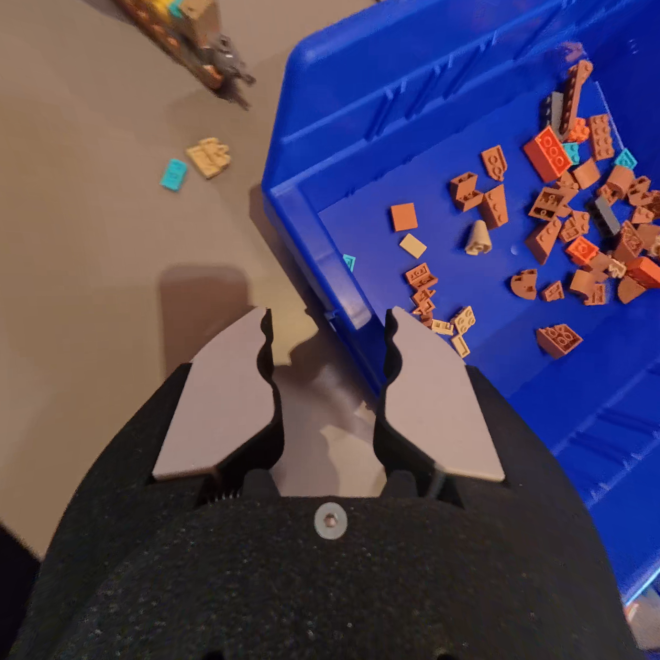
distance camera to the surface at (8, 273): 141 mm
real distance the surface at (384, 526) to the surface at (557, 141): 261 mm
range offset the surface at (582, 396) behind the surface at (384, 526): 128 mm
